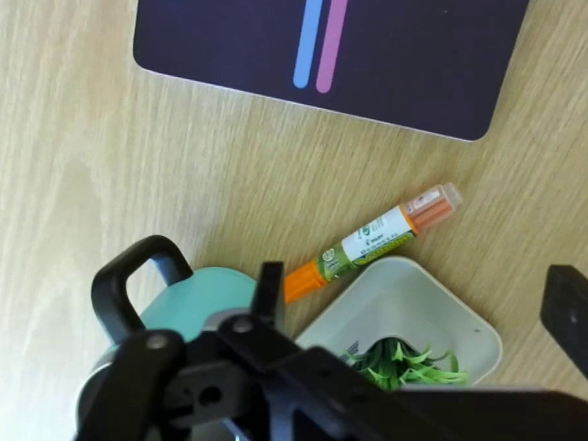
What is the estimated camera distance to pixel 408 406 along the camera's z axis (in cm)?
7.9

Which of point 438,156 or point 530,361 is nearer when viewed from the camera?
point 438,156

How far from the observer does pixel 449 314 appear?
0.312m

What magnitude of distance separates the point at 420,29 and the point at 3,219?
0.304 m

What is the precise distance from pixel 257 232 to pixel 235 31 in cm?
12.4

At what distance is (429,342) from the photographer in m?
0.314

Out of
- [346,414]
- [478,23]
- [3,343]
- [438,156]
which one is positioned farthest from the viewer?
[3,343]

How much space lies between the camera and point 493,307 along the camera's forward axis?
1.019ft

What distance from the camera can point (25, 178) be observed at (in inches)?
13.17

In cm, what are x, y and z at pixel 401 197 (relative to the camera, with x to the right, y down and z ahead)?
(6.8, -1.4, 29.8)

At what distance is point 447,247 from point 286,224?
106 mm

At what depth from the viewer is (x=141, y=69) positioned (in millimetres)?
298

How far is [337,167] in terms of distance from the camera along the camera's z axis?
0.978ft

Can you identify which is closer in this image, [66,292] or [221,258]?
[221,258]

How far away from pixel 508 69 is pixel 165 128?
20.8cm

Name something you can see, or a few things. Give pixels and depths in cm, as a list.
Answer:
- marker [375,238]: 29.5 cm
- mug [207,294]: 29.6 cm

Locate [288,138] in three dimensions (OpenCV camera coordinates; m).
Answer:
(-0.003, -0.051, 0.297)

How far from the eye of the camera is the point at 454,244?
0.302m
